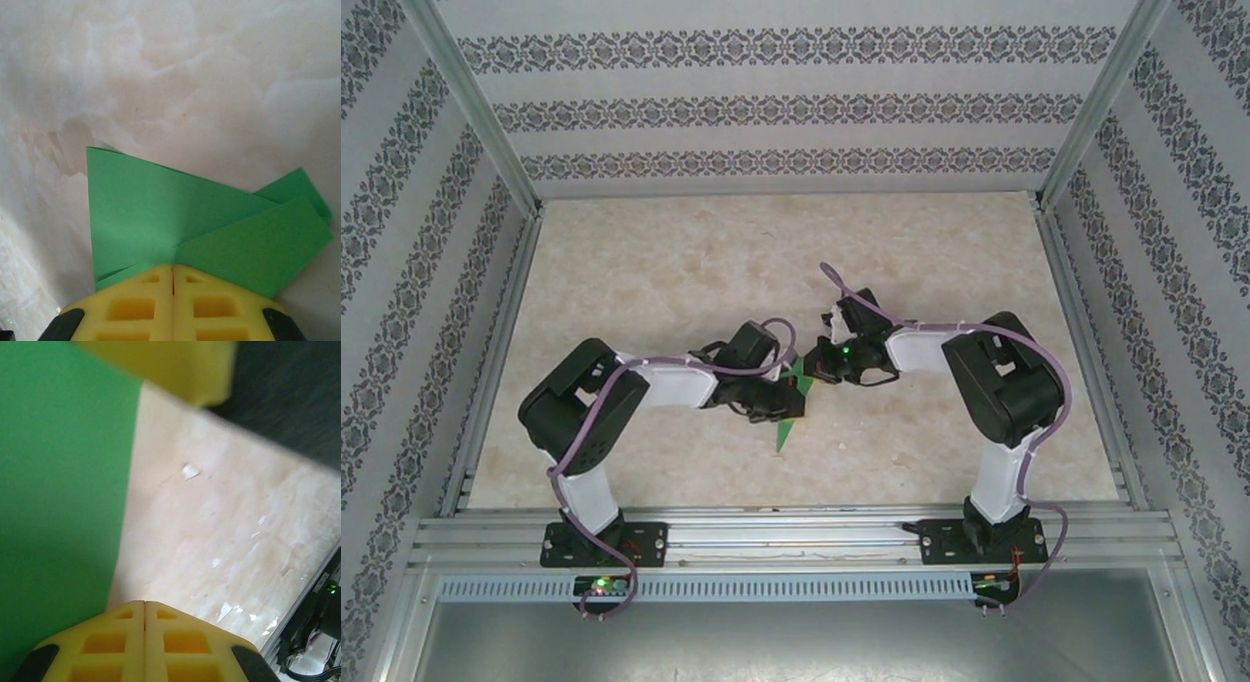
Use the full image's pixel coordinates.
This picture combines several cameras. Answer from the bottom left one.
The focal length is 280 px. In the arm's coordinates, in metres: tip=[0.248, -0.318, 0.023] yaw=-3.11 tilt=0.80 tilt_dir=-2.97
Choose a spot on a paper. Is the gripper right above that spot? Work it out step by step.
Paper: pixel (26, 518)
Spot straight below the gripper: (129, 605)
Error right in the image ≈ -0.032 m
Error up in the image ≈ 0.041 m
Image right, in the arm's axes = (cos(yaw), sin(yaw)) = (cos(-3.11), sin(-3.11)) = (-1.000, -0.032)
Image up, in the arm's axes = (-sin(yaw), cos(yaw)) = (0.032, -1.000)
Move = error right × image right + error up × image up = -0.032 × (-1.000, -0.032) + 0.041 × (0.032, -1.000) = (0.033, -0.040) m
Target = tip + move = (0.248, -0.318) + (0.033, -0.040) = (0.281, -0.358) m
Distance to move = √(0.033² + (-0.040)²) = 0.052 m
Lined up (within 0.02 m)? 0.052 ≥ 0.02, so no
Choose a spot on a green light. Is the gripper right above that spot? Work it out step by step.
Green light: pixel (333, 591)
Spot straight below the gripper: (129, 605)
Error right in the image ≈ 0.308 m
Error up in the image ≈ -0.138 m (as if seen from straight overhead; perspective puts the point's pixel above the landing spot)
Image right, in the arm's axes = (cos(yaw), sin(yaw)) = (cos(-3.11), sin(-3.11)) = (-1.000, -0.032)
Image up, in the arm's axes = (-sin(yaw), cos(yaw)) = (0.032, -1.000)
Move = error right × image right + error up × image up = 0.308 × (-1.000, -0.032) + (-0.138) × (0.032, -1.000) = (-0.312, 0.128) m
Target = tip + move = (0.248, -0.318) + (-0.312, 0.128) = (-0.064, -0.190) m
Distance to move = √((-0.312)² + 0.128²) = 0.337 m
Lined up (within 0.02 m)? 0.337 ≥ 0.02, so no
